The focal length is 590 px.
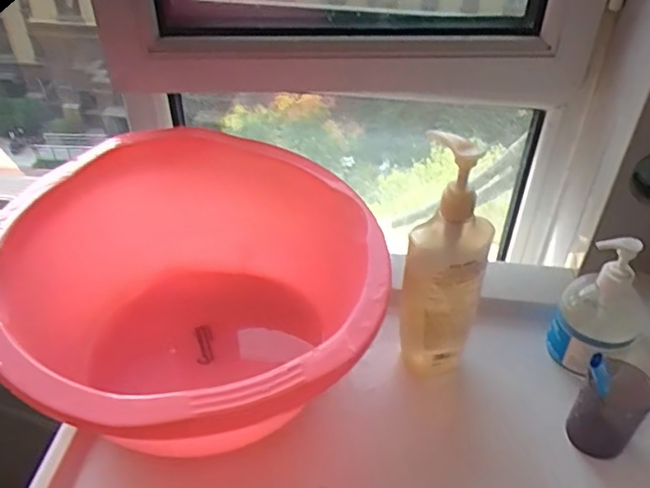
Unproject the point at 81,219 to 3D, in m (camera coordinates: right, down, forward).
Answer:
(-0.265, -0.026, 0.655)

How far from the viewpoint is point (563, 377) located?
65.2cm

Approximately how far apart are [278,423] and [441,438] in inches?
7.68

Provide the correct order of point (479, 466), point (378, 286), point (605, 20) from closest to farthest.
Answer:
point (378, 286) → point (479, 466) → point (605, 20)

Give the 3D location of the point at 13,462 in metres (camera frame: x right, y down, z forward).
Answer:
(-0.549, 0.386, 1.068)

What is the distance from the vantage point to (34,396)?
431 mm

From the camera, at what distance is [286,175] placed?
68.6 cm

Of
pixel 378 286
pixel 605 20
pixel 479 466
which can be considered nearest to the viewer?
pixel 378 286

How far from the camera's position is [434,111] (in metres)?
0.803

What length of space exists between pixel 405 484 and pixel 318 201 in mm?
322

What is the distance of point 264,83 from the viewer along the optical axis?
740 millimetres

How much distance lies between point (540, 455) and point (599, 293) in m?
0.178

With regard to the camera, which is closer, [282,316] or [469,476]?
[469,476]

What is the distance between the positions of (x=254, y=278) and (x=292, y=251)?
0.058m

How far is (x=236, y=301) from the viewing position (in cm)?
72.2

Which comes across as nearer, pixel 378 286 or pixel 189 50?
pixel 378 286

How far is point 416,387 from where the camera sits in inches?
26.12

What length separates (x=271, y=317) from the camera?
28.40 inches

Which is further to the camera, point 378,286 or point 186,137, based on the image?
point 186,137

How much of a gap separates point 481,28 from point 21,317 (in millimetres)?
615

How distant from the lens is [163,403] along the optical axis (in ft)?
1.384

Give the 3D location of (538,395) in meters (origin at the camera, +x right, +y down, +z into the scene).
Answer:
(0.231, 0.164, 0.636)

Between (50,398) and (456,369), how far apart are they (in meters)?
0.411
